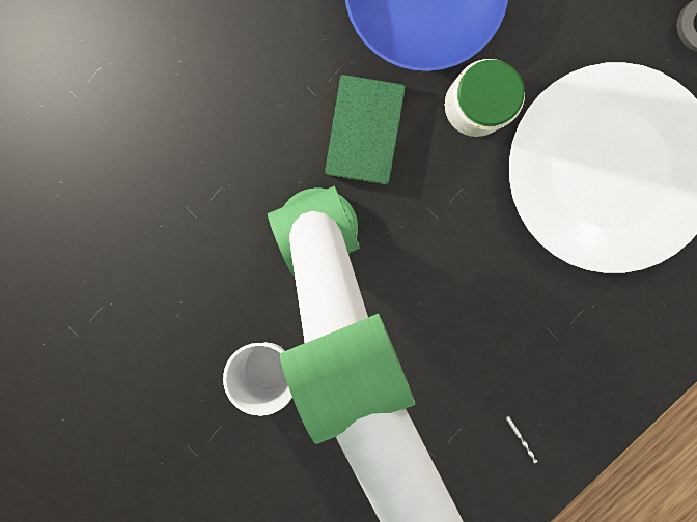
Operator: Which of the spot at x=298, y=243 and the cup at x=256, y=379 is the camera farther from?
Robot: The cup at x=256, y=379.
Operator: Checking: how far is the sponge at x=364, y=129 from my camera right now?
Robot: Approximately 1.24 m.
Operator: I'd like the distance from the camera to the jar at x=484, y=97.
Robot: Approximately 1.12 m.
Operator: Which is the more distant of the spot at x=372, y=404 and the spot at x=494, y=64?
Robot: The spot at x=494, y=64.
